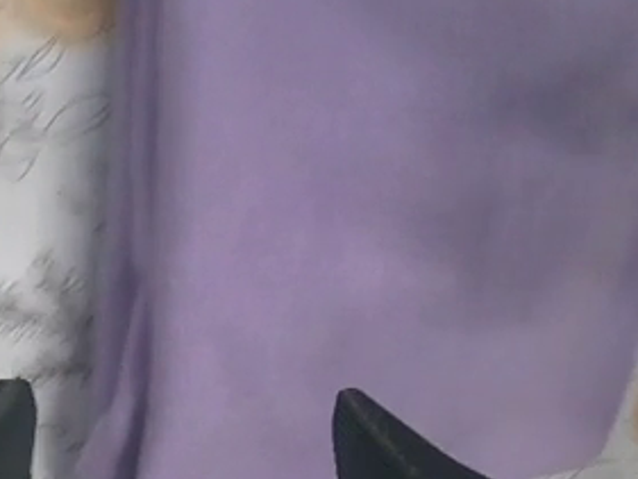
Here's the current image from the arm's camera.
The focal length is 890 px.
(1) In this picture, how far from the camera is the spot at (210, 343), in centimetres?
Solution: 22.8 centimetres
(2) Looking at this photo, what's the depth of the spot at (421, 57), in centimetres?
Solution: 26.9 centimetres
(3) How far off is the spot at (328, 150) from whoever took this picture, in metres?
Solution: 0.252 metres
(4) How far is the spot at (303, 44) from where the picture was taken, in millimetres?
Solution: 237 millimetres
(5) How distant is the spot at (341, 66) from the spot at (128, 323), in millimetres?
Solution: 91 millimetres
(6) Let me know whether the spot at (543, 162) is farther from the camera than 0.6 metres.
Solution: No
